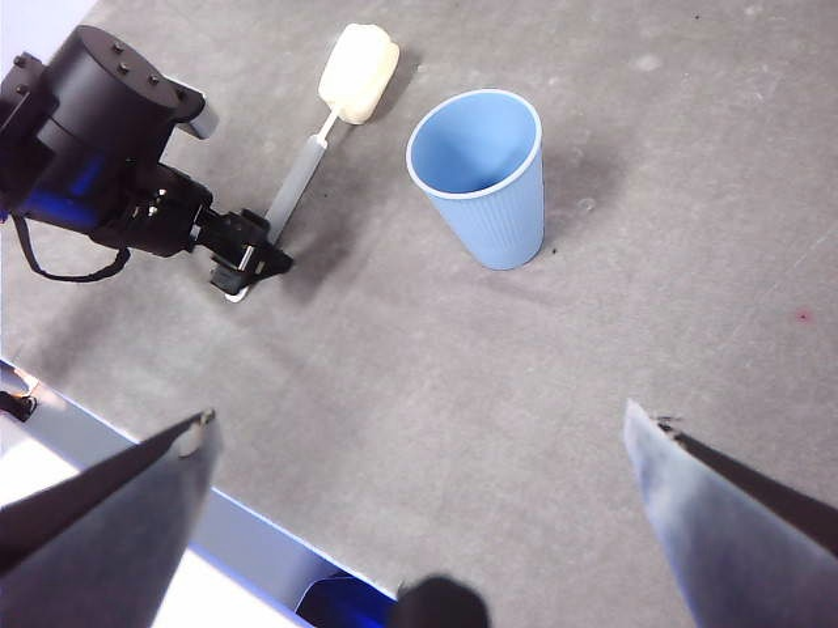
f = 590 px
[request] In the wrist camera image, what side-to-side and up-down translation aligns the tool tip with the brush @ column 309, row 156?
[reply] Adjust 10.6 centimetres to the left and 1.1 centimetres up.
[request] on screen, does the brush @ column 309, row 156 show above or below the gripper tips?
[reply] The brush @ column 309, row 156 appears above the gripper tips in the camera image.
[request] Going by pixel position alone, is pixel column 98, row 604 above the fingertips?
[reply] No.
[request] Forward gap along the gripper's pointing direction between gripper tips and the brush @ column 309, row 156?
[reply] 42.8 centimetres in the pointing direction.
